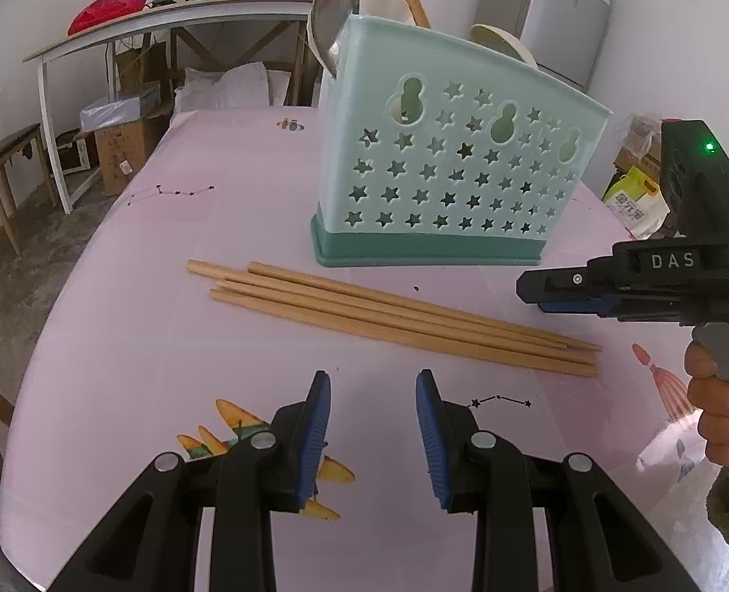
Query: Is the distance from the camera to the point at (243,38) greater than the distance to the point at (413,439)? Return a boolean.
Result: True
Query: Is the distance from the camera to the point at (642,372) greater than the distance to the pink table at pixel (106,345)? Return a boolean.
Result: True
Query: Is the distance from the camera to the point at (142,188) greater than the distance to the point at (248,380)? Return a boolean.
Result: True
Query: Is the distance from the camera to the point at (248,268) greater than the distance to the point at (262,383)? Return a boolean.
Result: True
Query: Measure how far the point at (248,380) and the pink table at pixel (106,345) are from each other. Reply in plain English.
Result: The vector from the point at (248,380) to the pink table at pixel (106,345) has a length of 8.2 cm.
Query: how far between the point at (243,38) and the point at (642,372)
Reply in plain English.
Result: The vector from the point at (243,38) to the point at (642,372) has a length of 209.2 cm.
